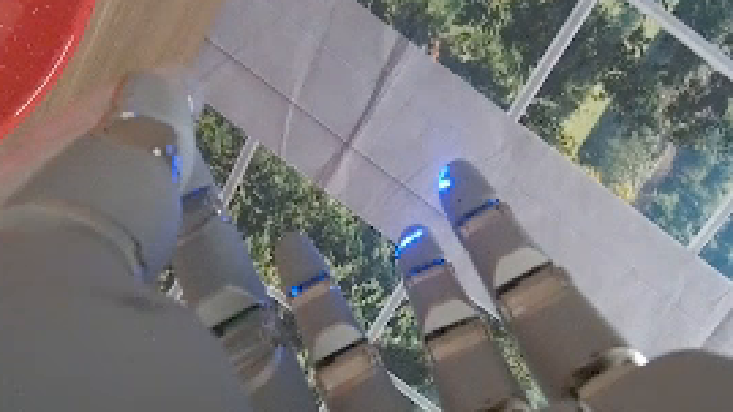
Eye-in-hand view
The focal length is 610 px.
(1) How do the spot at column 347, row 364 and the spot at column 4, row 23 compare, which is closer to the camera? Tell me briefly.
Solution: It looks like the spot at column 347, row 364 is nearer.
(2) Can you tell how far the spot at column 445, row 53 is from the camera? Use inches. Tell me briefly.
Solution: 22.5 in.
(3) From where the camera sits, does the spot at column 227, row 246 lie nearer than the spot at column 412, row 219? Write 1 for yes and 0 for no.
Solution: 1
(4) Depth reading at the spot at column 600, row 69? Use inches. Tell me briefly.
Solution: It's roughly 21.4 in from the lens.
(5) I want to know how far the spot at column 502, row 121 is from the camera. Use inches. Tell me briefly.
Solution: I'd say 22.3 in.
